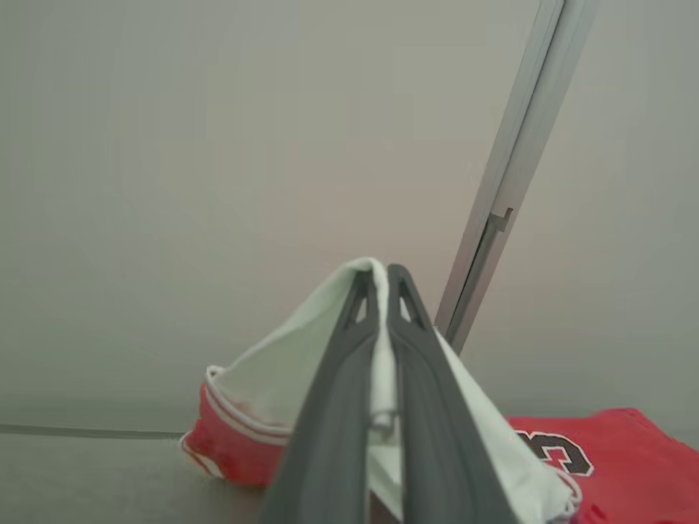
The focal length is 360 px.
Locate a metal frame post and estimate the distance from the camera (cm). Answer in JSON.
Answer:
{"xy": [509, 167], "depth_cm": 41.8}

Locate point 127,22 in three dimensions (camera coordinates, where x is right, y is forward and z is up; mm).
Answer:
(-209, 345, 227)

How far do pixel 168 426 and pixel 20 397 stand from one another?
193mm

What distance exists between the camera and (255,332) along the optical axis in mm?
491

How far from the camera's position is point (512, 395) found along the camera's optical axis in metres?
0.572

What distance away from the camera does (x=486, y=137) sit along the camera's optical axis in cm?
40.1

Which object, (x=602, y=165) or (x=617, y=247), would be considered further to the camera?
(x=617, y=247)

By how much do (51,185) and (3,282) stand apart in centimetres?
14.4

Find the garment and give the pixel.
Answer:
(277, 378)

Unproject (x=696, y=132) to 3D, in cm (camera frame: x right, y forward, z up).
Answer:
(46.0, 40.4, 17.2)

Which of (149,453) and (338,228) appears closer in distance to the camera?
(149,453)

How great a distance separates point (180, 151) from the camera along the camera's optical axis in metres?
0.395

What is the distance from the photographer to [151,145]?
15.40 inches

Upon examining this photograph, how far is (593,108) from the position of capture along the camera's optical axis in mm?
390

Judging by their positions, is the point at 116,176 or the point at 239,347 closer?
the point at 116,176

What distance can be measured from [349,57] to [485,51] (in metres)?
0.148

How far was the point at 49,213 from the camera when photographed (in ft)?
1.364

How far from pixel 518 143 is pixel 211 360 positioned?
48.5cm

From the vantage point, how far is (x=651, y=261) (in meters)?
0.479
